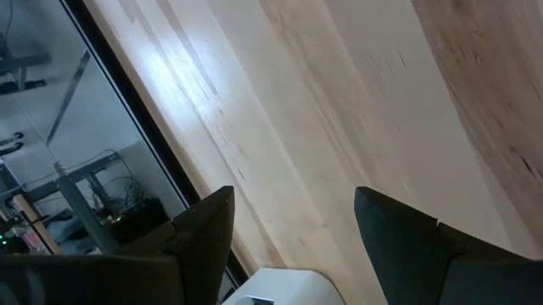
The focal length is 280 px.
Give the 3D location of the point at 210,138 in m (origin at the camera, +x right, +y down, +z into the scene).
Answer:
(-0.071, -0.019, 0.310)

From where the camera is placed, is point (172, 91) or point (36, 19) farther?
point (36, 19)

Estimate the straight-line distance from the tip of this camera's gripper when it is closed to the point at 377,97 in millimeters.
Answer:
111

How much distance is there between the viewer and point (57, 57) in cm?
254.7

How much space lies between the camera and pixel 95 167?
2.664 metres

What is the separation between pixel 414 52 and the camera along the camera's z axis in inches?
6.28

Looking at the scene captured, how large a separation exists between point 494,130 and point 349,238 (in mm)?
147

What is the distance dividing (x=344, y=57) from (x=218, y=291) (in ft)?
0.529

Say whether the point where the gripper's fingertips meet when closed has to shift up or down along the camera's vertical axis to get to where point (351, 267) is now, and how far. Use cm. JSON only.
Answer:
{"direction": "down", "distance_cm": 9.1}

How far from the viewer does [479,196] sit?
0.173 m

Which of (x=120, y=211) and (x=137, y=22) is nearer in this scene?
(x=137, y=22)

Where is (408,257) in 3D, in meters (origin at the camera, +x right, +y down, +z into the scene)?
(0.036, 0.028, 0.073)

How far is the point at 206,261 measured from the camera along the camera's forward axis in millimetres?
71

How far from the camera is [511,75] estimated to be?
5.48 inches

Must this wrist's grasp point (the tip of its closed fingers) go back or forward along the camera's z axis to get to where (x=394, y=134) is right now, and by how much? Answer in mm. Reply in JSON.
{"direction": "forward", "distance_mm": 78}

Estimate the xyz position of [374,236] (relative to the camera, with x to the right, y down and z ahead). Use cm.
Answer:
(3.4, 2.7, 9.1)

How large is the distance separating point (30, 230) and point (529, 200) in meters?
3.075

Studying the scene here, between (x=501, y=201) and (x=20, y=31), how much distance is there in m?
3.927

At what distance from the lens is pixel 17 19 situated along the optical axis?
2.663 metres

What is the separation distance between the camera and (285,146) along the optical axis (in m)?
0.250

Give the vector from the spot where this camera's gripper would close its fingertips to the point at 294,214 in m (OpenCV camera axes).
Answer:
(0.012, 0.043, 0.174)

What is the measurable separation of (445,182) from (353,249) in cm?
11.0

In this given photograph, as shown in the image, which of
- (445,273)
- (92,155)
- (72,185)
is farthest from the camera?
(92,155)

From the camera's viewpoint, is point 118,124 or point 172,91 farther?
point 118,124

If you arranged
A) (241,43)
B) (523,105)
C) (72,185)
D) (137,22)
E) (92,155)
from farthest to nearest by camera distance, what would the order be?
(92,155), (72,185), (137,22), (241,43), (523,105)

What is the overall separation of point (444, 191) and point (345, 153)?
2.81 inches

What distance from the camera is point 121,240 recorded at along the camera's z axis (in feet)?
7.724
